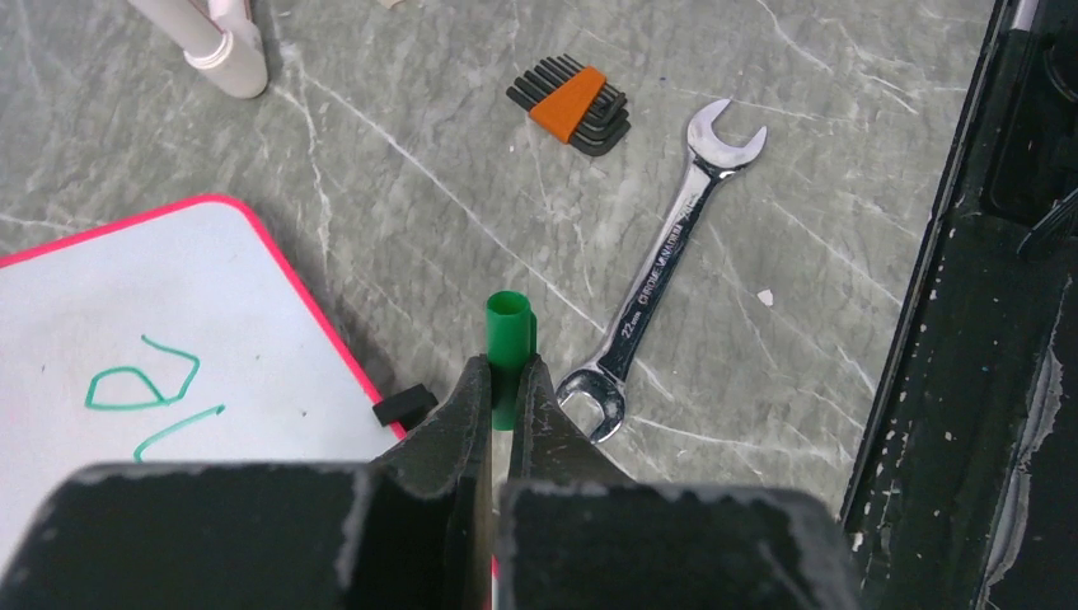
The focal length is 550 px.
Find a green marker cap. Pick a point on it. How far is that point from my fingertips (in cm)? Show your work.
Where the fingertips would meet: at (515, 373), depth: about 14.9 cm
Green marker cap: at (507, 325), depth: about 13.2 cm
Ahead = object depth - fingertip depth = 13.2 - 14.9 = -1.7 cm
Right of the fingertips: about -0.1 cm
Down from the fingertips: about -1.3 cm
Total distance = sqrt(ahead^2 + right^2 + down^2) = sqrt((-1.7)^2 + (-0.1)^2 + (-1.3)^2) = 2.1 cm
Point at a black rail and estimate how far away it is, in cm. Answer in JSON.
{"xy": [992, 317], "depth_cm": 30.2}
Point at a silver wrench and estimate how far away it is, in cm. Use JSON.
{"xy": [668, 254], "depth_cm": 32.4}
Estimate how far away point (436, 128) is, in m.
0.363
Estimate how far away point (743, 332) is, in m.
0.318
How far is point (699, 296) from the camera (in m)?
0.325
